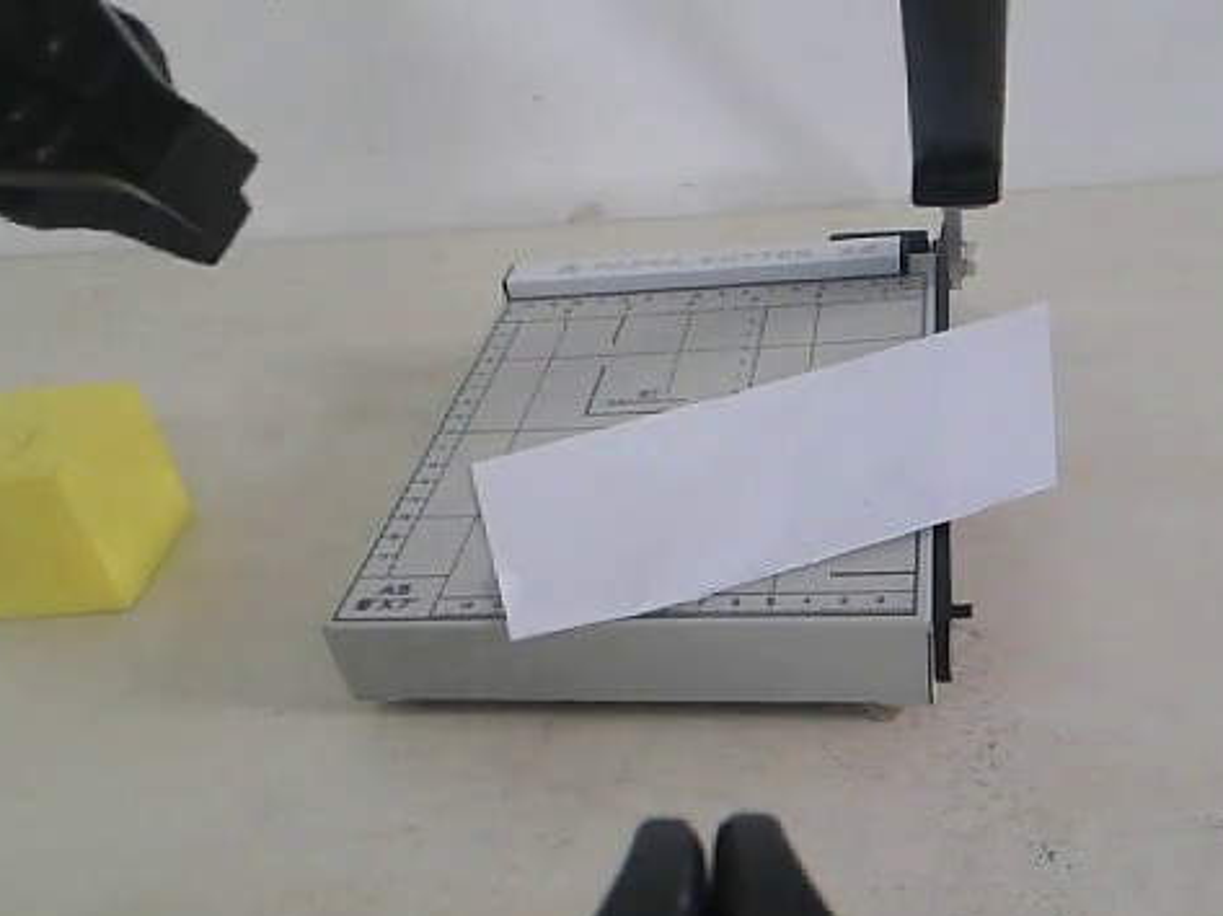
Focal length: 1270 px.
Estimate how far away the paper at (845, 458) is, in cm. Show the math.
Physical span: about 18.1 cm
Edges: (491, 558), (1053, 400)
Apparent span = sqrt((1053 - 491)^2 + (558 - 400)^2) = 584 px
Depth = focal length * physical span / apparent span = 1270 * 18.1 / 584 = 39.4 cm
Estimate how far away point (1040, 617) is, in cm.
38.9
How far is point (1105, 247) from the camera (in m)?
0.570
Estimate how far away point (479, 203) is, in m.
0.686
